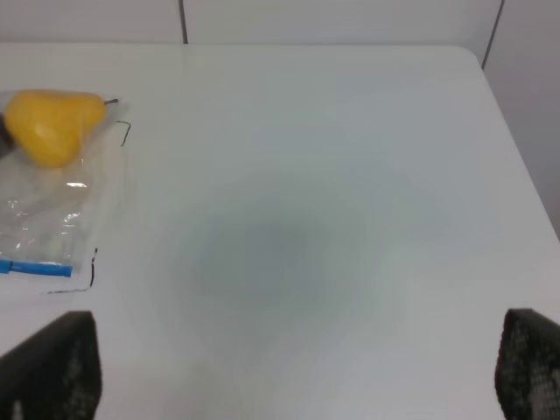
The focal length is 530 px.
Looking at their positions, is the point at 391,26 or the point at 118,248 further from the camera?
the point at 391,26

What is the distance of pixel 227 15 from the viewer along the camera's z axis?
0.685 m

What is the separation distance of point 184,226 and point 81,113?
15.2cm

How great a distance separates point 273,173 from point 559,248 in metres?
0.268

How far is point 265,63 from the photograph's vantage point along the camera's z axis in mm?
676

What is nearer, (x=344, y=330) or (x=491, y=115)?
(x=344, y=330)

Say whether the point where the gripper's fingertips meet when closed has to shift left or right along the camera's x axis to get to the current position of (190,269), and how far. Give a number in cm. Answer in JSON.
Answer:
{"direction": "left", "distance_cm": 8.0}

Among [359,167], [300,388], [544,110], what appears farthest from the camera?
[544,110]

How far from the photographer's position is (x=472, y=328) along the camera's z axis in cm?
40.8

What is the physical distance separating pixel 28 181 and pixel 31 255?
89 mm

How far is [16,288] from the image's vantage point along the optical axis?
447 mm

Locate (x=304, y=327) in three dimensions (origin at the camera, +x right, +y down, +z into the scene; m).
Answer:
(0.021, 0.089, 0.412)

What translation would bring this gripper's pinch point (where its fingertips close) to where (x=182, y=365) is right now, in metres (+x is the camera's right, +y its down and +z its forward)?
(-0.076, 0.082, 0.273)

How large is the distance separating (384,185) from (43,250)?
32.3cm

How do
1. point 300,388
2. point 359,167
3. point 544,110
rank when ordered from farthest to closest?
point 544,110 > point 359,167 > point 300,388

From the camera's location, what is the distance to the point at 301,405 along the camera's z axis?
1.209 ft

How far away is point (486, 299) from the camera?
0.425 metres

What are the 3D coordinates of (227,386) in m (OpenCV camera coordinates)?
(-0.037, 0.124, 0.380)

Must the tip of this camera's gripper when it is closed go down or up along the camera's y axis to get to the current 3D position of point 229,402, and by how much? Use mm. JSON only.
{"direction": "down", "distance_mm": 102}

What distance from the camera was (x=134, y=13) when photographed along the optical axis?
0.690 meters

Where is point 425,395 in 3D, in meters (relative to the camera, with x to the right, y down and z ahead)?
(0.103, 0.127, 0.373)

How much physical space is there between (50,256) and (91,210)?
59 mm

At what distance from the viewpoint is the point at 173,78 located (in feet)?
2.158

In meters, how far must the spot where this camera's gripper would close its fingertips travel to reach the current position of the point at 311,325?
0.299

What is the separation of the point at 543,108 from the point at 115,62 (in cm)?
59.8

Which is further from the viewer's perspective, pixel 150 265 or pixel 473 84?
pixel 473 84

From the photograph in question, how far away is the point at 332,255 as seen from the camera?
46.0 centimetres
